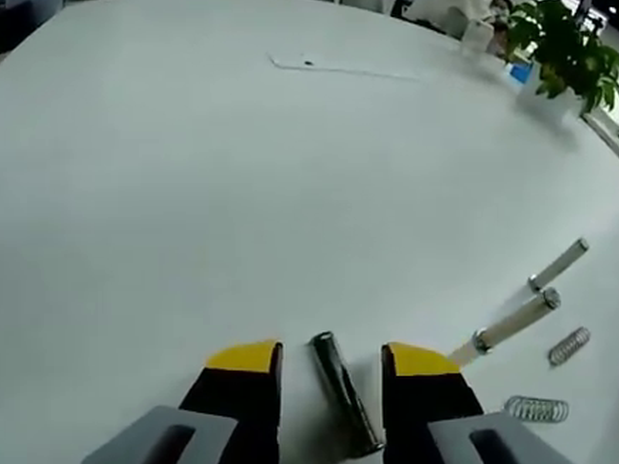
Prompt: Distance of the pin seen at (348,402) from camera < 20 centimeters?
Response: Yes

